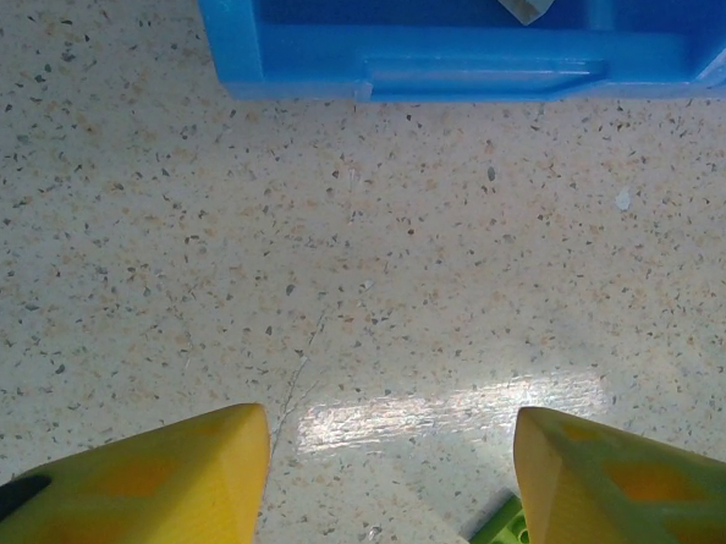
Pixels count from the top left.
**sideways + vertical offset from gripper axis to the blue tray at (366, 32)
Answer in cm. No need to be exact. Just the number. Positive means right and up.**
-1, 7

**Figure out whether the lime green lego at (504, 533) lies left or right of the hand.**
right

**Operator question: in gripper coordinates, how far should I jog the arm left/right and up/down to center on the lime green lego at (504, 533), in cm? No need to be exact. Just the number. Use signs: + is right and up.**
5, -14

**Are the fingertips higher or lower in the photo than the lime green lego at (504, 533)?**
higher

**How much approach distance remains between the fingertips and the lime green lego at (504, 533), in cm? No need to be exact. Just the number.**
7

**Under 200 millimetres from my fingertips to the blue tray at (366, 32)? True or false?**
true

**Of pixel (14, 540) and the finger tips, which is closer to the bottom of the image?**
pixel (14, 540)

